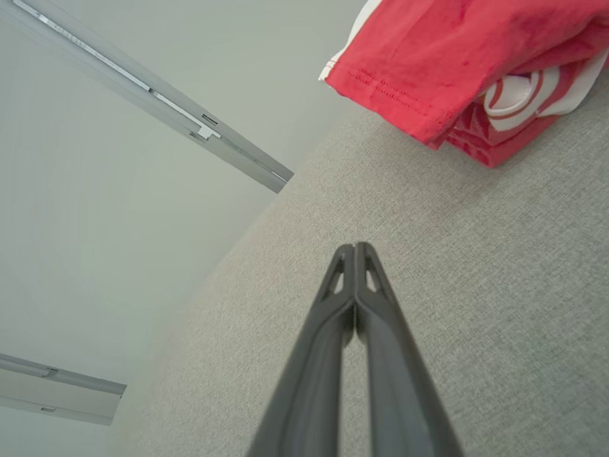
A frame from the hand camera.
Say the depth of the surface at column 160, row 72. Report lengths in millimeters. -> About 676 millimeters.
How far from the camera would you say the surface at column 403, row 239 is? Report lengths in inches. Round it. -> About 8 inches.
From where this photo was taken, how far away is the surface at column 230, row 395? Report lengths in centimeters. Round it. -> About 29 centimeters.
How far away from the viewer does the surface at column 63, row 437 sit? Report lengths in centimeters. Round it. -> About 105 centimeters.
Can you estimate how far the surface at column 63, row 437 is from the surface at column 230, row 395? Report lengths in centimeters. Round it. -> About 115 centimeters.
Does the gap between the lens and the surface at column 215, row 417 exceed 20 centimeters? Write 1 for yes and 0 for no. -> 1
